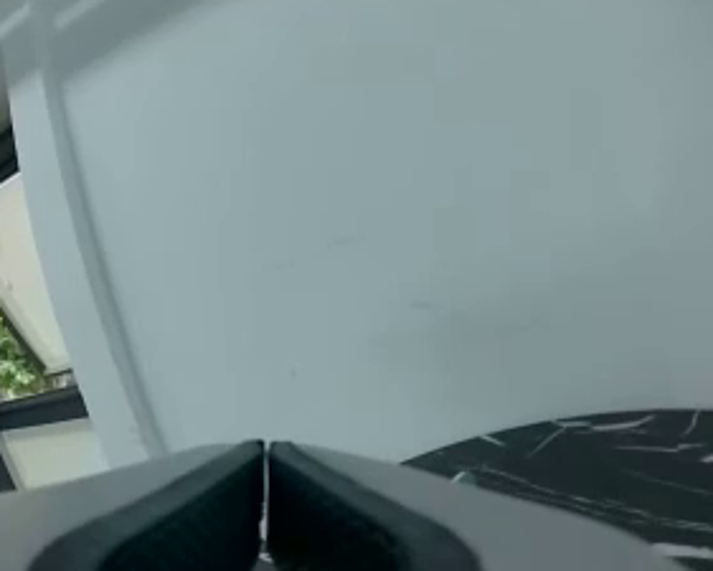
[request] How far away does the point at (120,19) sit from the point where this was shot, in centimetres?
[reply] 55.2
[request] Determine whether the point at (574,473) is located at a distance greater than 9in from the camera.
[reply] Yes
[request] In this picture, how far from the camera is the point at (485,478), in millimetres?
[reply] 529
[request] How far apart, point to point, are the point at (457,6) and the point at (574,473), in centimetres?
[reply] 72.3
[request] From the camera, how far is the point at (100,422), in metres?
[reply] 0.601
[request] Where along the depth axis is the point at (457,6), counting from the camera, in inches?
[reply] 22.1
